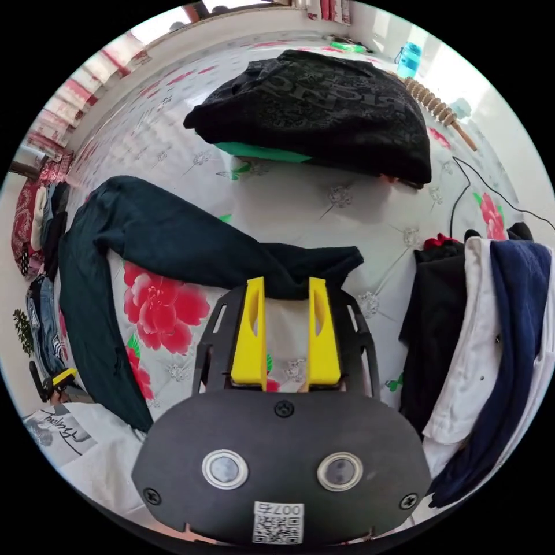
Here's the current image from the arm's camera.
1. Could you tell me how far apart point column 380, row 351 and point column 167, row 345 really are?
12.5 inches.
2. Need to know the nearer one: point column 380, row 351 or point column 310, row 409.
Point column 310, row 409.
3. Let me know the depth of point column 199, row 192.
8.4 inches.
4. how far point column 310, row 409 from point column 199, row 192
11.2 inches.
